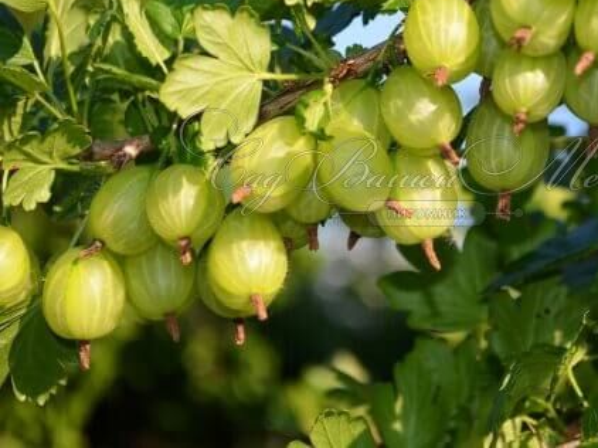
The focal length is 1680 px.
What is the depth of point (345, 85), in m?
0.389
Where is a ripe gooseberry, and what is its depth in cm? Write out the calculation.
Pixel: (84, 298)
Edge pixels: (80, 366), (84, 250)
Size in pixels = √((84 - 80)² + (366 - 250)²) = 116 px
Actual size ≈ 2.8 cm
Distance = focal length · actual size / size in pixels = 1680 · 2.8 / 116 = 40.6 cm
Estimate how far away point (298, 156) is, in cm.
38.2
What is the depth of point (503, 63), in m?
0.375
